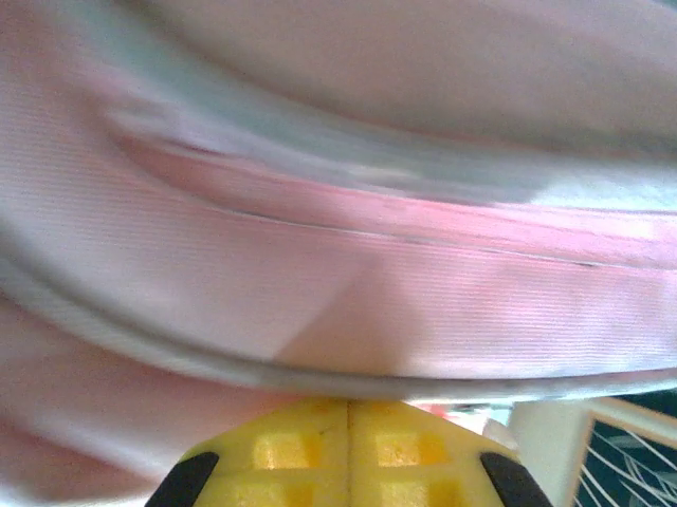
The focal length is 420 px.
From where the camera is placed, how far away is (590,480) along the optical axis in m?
0.65

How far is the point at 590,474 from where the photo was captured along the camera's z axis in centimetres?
65.6

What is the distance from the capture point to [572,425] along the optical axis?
0.69 m

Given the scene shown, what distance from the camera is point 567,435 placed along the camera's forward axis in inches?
27.08

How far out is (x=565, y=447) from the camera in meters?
0.69

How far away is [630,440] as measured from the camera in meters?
0.64

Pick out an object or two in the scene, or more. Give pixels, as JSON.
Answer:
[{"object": "backpack", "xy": [339, 285]}]

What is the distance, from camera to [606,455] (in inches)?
25.69
